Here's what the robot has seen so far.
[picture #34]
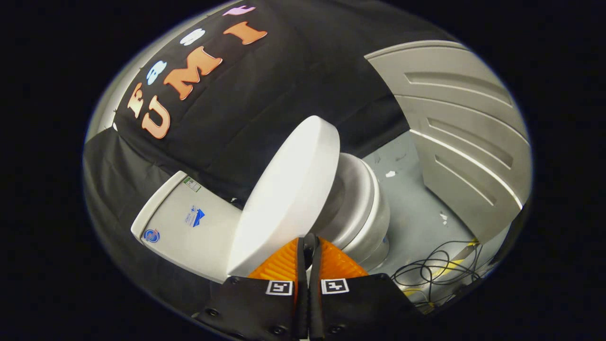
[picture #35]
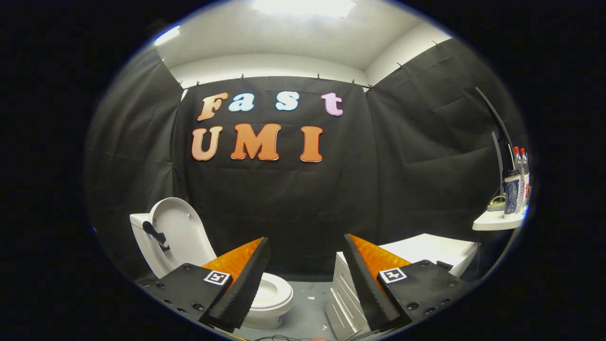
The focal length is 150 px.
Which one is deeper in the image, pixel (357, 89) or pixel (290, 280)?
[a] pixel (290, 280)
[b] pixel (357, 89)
b
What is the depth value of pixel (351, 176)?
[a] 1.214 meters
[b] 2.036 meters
a
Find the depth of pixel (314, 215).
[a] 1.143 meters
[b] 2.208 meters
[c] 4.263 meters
a
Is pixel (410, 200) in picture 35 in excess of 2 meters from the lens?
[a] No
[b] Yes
a
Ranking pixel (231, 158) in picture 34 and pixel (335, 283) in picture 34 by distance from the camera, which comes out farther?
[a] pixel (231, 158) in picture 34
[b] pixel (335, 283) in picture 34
a
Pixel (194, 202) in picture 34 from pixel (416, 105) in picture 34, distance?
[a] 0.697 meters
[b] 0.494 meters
a
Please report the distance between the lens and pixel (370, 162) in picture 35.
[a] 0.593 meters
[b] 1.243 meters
b
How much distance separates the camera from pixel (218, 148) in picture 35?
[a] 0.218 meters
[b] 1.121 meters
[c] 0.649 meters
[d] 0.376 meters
b
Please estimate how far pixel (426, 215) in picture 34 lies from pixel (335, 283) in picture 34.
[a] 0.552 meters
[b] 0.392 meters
a
